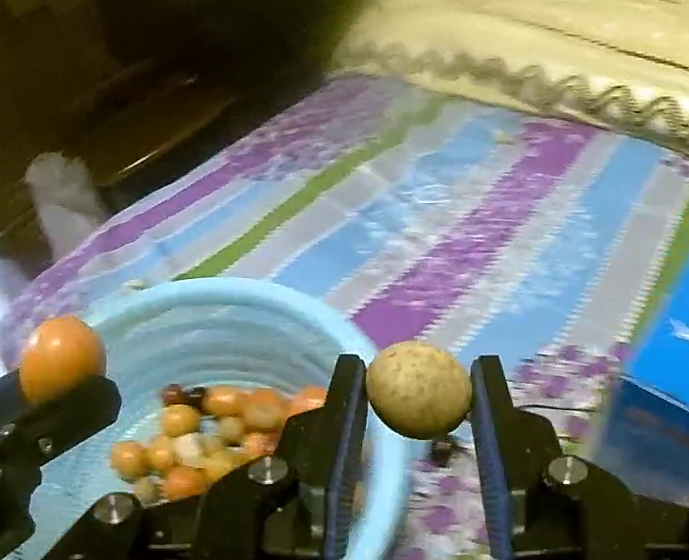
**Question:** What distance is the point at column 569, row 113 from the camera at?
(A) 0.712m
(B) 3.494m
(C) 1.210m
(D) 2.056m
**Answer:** A

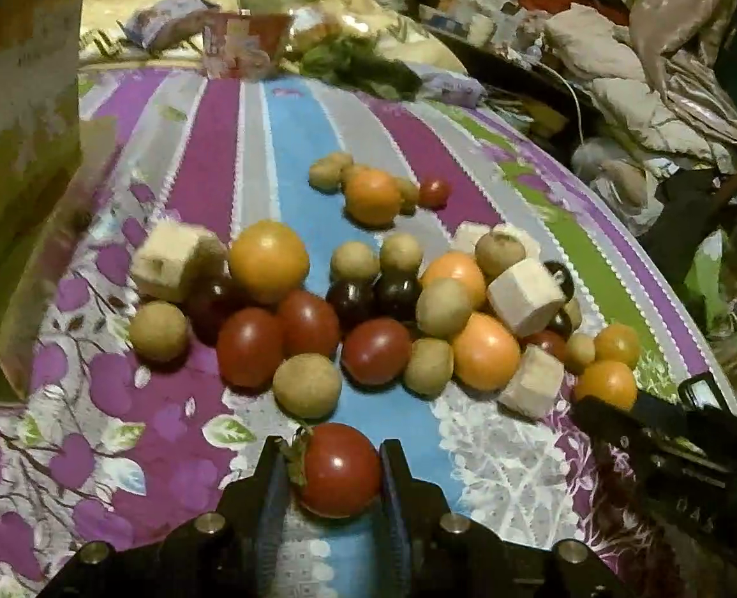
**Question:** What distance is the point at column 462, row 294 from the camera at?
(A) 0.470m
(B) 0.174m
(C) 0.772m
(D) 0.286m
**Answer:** B

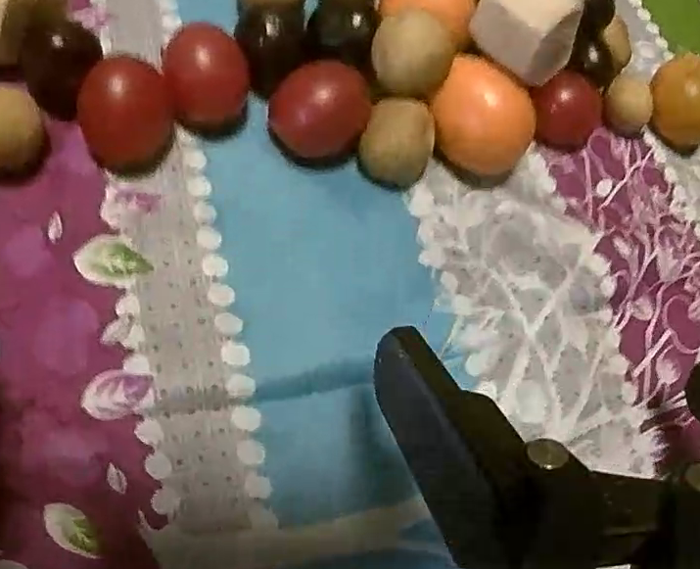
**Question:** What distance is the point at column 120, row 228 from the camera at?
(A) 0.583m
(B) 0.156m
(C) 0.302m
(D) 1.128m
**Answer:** B

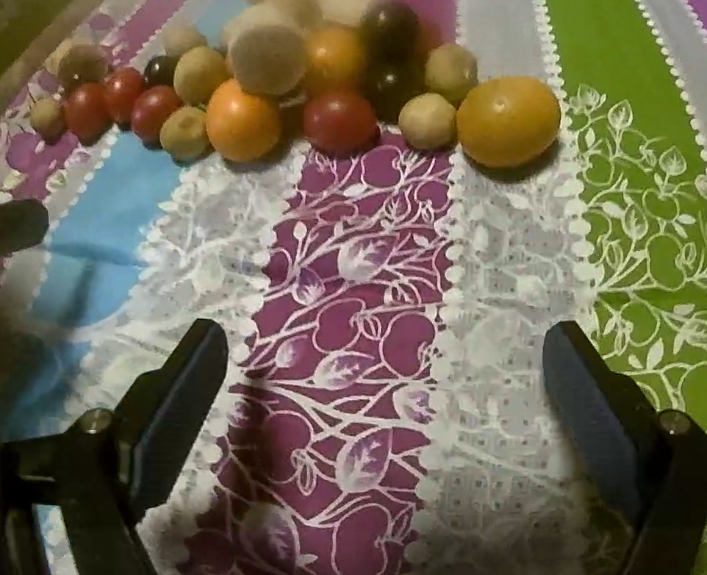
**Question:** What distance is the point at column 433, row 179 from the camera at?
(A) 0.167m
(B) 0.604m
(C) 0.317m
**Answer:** A

